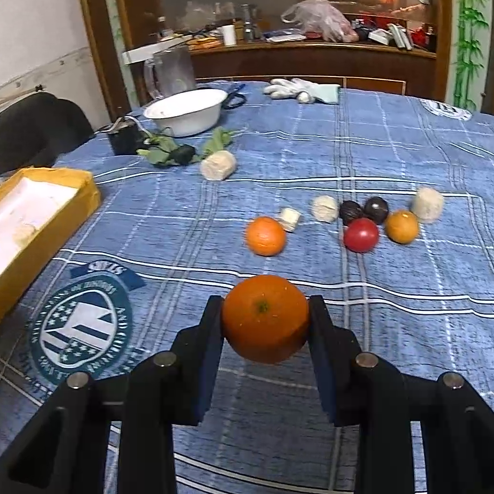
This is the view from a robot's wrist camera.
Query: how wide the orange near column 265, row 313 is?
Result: 3 centimetres
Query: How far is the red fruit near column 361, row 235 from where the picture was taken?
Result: 24 centimetres
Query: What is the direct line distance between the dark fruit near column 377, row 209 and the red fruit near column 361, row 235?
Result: 4 centimetres
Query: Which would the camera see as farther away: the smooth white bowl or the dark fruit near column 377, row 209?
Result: the smooth white bowl
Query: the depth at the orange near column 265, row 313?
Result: 10 centimetres
